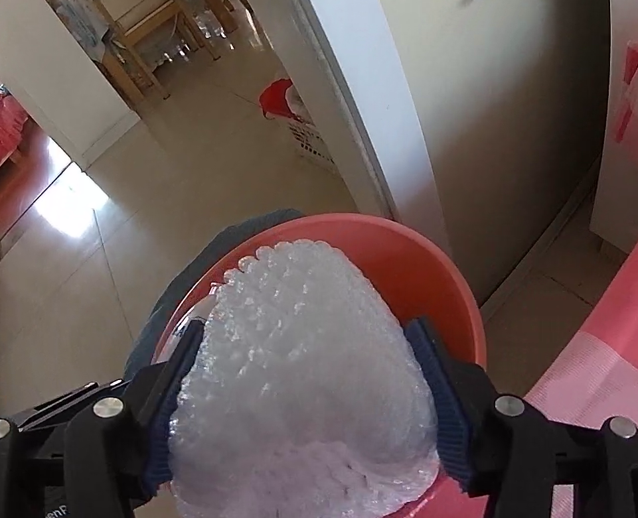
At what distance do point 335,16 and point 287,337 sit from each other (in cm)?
20.3

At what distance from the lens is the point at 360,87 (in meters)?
0.256

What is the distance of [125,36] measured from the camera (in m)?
1.645

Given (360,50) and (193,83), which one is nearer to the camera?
(360,50)

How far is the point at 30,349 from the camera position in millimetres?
1269

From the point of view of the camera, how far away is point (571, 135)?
57.1cm

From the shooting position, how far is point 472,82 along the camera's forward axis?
372mm

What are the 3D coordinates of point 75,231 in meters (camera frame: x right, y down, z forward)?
(-1.078, -0.104, 1.572)

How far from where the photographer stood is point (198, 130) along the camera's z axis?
5.184 ft

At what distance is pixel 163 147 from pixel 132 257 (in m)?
0.591

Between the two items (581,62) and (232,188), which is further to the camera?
(232,188)

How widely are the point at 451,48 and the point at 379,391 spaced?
1.137 feet

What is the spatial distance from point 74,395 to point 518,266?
700 mm

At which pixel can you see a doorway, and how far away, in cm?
[156,10], 166.3 cm

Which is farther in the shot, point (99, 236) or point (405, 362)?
point (99, 236)

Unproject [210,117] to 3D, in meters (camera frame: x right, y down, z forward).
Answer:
(-0.457, -0.587, 1.589)

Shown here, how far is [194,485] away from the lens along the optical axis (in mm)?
83

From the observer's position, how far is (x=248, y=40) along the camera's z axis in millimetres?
1953
